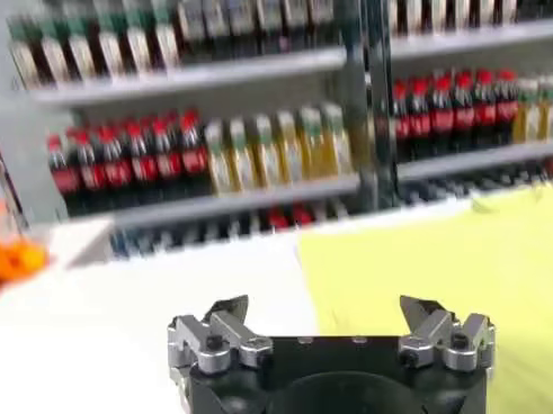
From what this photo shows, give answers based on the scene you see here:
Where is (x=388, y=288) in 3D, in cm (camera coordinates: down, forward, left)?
(8.0, 35.7, -11.0)

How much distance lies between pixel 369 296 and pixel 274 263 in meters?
0.12

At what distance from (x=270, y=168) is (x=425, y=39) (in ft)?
1.73

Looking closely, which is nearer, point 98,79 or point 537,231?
point 537,231

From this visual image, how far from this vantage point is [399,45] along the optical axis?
3.090 feet

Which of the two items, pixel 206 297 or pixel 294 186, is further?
pixel 294 186

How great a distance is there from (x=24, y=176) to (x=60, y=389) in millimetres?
974

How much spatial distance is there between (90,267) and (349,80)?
2.674ft

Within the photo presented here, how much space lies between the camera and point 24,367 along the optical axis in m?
0.33

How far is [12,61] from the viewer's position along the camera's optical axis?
40.49 inches

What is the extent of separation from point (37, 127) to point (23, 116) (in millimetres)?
47

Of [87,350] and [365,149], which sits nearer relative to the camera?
[87,350]

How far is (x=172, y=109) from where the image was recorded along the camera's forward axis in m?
1.05

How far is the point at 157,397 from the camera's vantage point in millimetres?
279

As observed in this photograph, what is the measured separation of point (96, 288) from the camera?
42.8 centimetres

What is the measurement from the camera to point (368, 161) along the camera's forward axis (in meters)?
1.02

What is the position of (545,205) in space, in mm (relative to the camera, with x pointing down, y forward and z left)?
(-2, 470, -361)

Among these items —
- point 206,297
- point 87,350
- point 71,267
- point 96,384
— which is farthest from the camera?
point 71,267

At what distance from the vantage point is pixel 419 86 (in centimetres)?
100.0

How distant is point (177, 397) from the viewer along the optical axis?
27.6 centimetres

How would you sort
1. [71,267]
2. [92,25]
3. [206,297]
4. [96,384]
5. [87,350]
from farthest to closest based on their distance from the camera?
1. [92,25]
2. [71,267]
3. [206,297]
4. [87,350]
5. [96,384]

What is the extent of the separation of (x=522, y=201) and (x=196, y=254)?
443mm

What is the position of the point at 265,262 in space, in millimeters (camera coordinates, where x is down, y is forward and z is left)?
(65, 432, 12)
